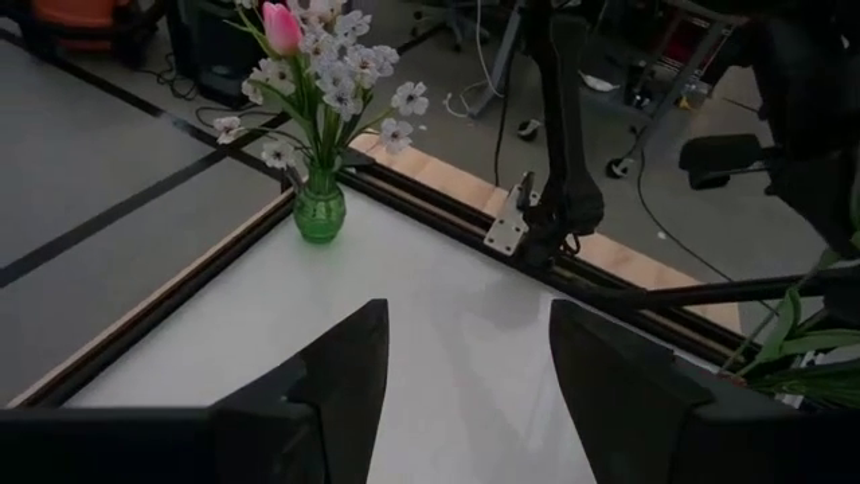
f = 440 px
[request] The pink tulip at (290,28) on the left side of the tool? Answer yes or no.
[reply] yes
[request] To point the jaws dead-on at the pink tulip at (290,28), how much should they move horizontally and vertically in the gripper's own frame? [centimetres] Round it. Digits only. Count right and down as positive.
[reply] (-14, -11)
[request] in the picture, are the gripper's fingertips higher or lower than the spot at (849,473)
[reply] higher
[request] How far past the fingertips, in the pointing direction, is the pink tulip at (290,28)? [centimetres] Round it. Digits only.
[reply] 34
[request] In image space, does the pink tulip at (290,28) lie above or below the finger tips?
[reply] above
